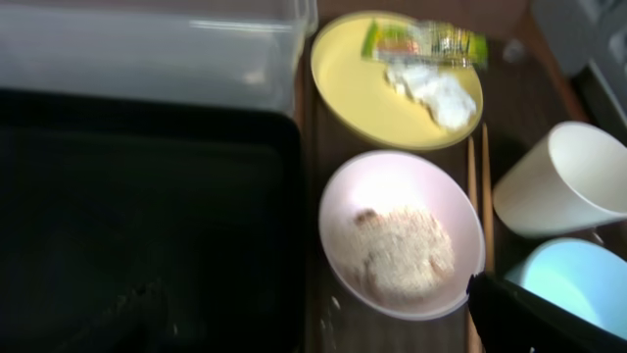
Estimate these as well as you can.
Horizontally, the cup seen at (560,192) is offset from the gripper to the right.
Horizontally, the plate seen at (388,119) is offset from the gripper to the right.
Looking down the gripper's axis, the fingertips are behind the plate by 0.24 m.
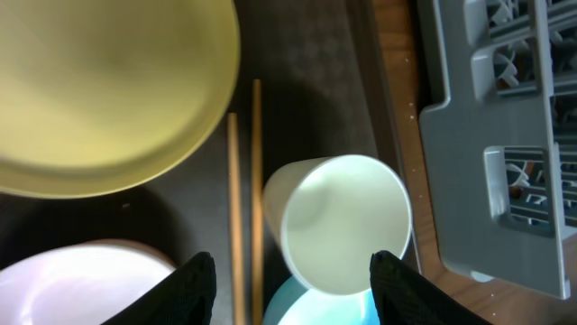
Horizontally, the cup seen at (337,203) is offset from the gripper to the right.
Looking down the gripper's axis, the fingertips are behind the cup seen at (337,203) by 0.11 m.
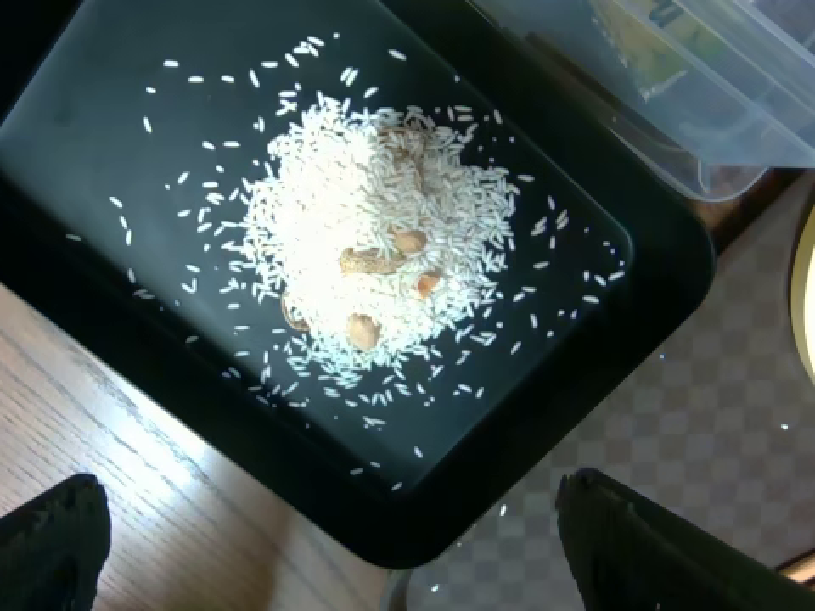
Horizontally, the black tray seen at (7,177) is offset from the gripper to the left.
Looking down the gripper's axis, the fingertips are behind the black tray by 0.17 m.
